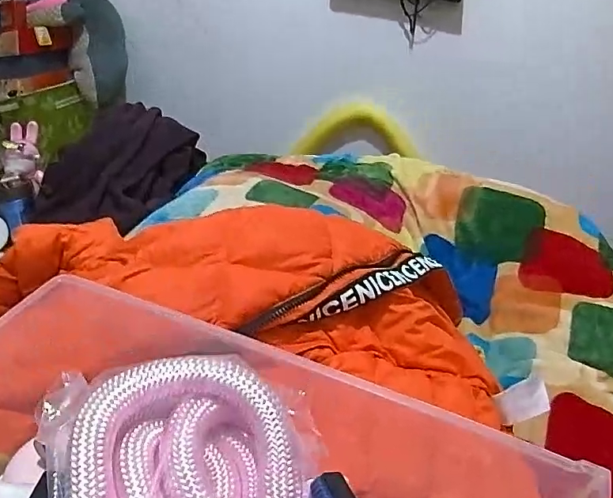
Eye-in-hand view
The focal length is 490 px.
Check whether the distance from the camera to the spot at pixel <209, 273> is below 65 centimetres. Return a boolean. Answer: true
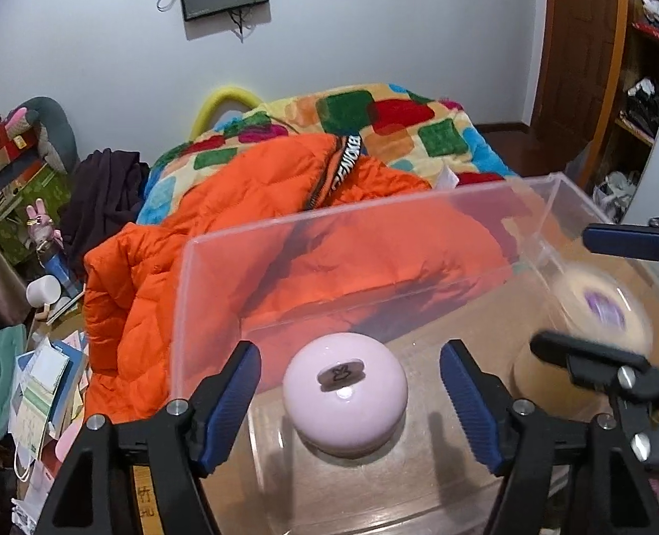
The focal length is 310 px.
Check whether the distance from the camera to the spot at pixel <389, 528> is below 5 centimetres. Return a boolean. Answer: false
